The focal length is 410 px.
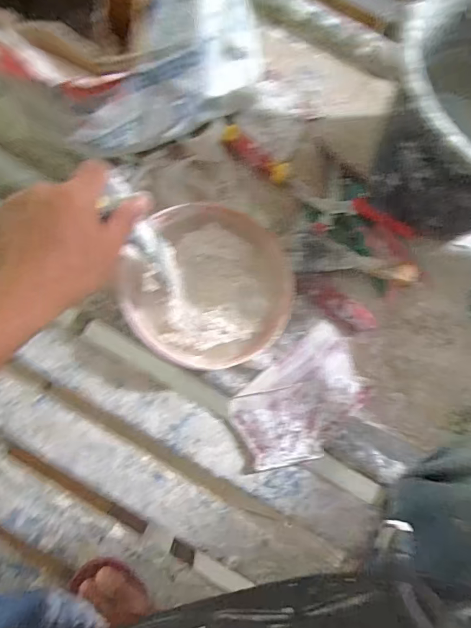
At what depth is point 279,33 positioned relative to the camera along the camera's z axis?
2.042 ft

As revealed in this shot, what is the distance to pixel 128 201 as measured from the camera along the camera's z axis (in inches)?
13.05

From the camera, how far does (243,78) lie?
0.552 metres

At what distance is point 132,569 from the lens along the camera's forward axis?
529 millimetres

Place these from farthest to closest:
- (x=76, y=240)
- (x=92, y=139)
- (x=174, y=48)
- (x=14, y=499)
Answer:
(x=14, y=499) > (x=92, y=139) > (x=174, y=48) > (x=76, y=240)

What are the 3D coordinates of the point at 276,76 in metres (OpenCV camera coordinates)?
(0.061, -0.356, 0.619)

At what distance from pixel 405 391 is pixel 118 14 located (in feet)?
1.779

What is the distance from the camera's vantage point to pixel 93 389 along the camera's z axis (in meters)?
0.552

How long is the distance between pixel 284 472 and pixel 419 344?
0.249 metres

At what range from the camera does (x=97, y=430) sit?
0.552 meters

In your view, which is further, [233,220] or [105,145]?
[233,220]

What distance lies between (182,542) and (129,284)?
0.351 meters

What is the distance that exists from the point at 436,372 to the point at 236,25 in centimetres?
51.3

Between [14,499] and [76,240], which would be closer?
[76,240]

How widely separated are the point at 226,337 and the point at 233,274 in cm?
8.5

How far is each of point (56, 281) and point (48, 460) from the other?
0.368 meters

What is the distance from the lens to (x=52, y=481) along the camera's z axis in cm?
55.4

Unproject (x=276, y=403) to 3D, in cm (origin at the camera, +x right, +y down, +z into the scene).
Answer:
(5.4, 11.8, 54.7)

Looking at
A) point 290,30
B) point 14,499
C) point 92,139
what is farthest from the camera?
point 290,30

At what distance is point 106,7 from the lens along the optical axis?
1.222 feet

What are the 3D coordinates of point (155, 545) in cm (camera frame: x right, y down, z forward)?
(-10.4, 30.1, 53.8)

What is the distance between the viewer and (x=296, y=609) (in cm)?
15.7

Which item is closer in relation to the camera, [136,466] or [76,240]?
[76,240]
